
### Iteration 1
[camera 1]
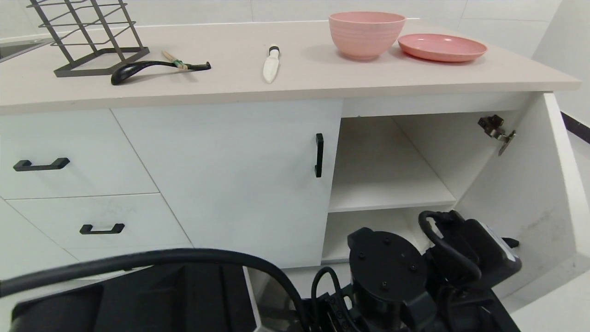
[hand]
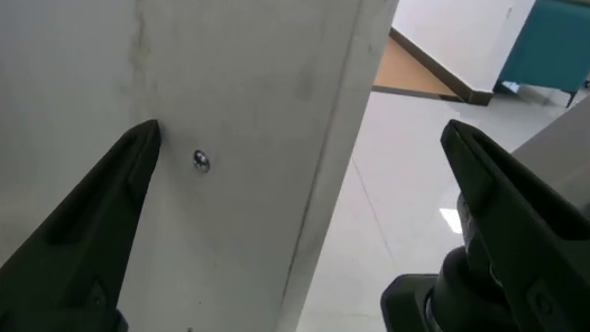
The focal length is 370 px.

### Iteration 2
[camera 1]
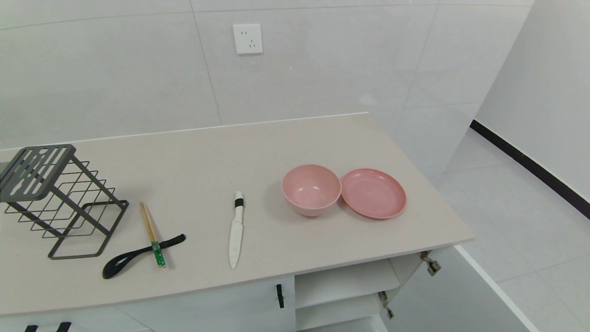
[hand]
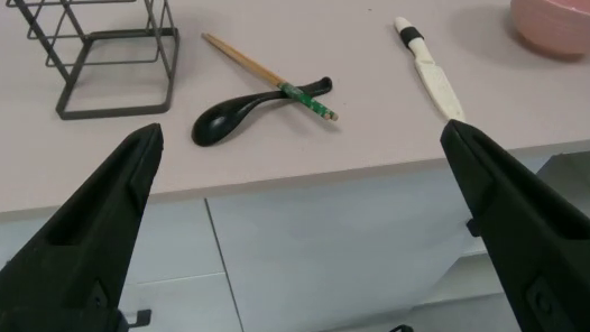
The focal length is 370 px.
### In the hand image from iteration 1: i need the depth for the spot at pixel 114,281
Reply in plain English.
From where the picture was taken, the spot at pixel 114,281 is about 0.087m away.

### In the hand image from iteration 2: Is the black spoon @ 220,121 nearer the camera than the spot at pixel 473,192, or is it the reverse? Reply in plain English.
In the depth comparison of the black spoon @ 220,121 and the spot at pixel 473,192, the closer one is the spot at pixel 473,192.

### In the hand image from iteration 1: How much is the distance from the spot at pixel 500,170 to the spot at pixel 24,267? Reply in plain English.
The distance of the spot at pixel 500,170 from the spot at pixel 24,267 is about 0.117m.

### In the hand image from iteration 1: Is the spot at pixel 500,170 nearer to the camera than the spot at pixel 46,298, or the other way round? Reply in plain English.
Of the spot at pixel 46,298 and the spot at pixel 500,170, the one in front from the camera's view is the spot at pixel 46,298.

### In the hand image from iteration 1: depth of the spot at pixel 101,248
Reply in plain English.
The camera sees the spot at pixel 101,248 at a depth of 0.080m.

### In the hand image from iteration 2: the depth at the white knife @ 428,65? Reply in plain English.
In camera coordinates, the white knife @ 428,65 has a depth of 0.433m.

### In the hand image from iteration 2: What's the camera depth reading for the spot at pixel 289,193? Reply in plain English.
The z-distance from the camera to the spot at pixel 289,193 is 0.367m.

